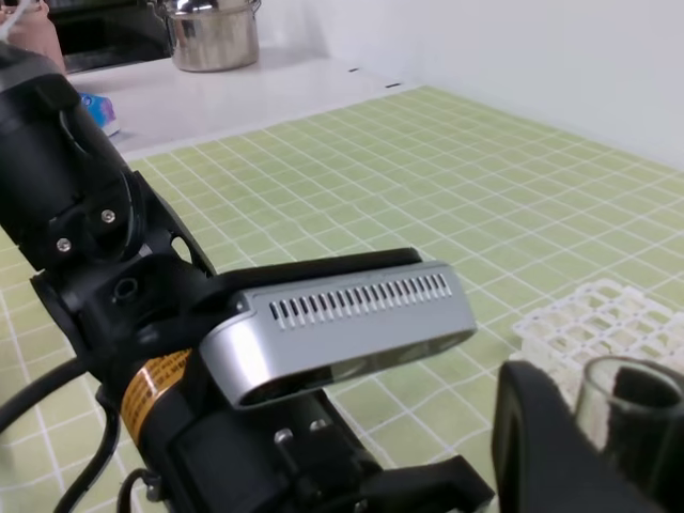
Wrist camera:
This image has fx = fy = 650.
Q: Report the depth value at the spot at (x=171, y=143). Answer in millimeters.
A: about 997 mm
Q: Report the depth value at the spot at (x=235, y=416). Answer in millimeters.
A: about 225 mm
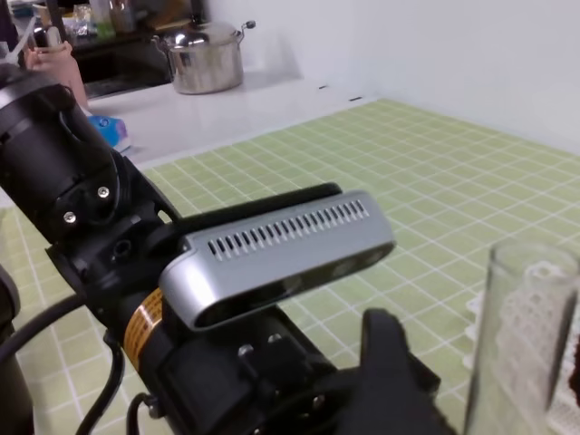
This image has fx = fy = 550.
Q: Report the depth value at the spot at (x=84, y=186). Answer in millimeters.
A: about 287 mm
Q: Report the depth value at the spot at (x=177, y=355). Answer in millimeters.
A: about 241 mm
